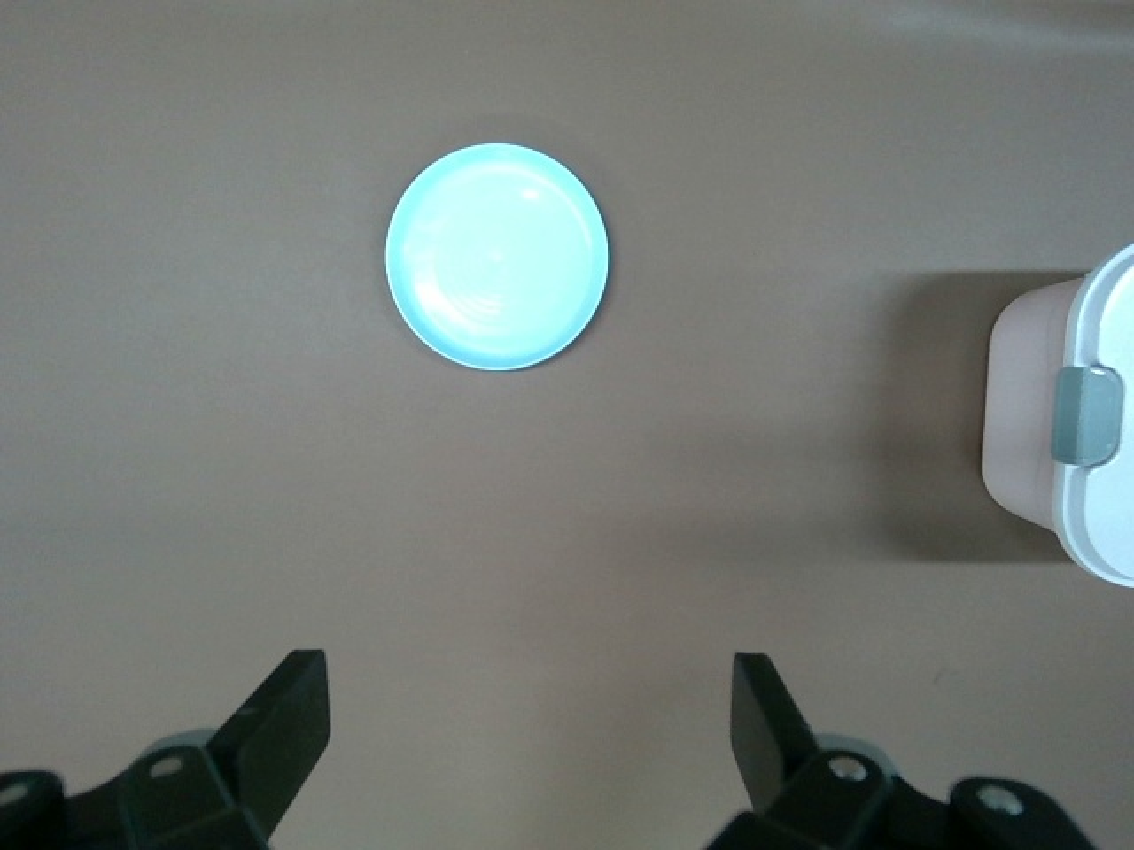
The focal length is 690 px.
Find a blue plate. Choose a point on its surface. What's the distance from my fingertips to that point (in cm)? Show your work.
Where the fingertips would meet: at (529, 692), depth ~ 16.4 cm
Blue plate: at (498, 252), depth ~ 58.2 cm
Forward = object depth - fingertip depth = 58.2 - 16.4 = 41.8 cm
Right of the fingertips ~ -5.2 cm
Down from the fingertips ~ -21.5 cm
Total distance = sqrt(forward**2 + right**2 + down**2) = sqrt(41.8**2 + (-5.2)**2 + (-21.5)**2) = 47.3 cm
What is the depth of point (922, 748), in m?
0.635
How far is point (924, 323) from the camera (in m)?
0.592
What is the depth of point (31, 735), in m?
0.632
